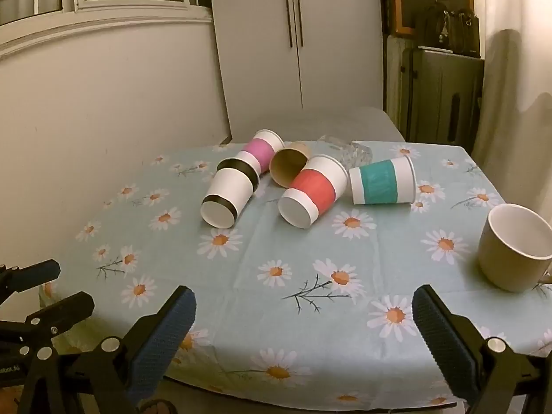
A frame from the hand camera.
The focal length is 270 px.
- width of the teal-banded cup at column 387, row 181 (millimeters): 60
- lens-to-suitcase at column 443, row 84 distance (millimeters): 929
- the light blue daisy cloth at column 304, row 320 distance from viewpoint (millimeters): 254
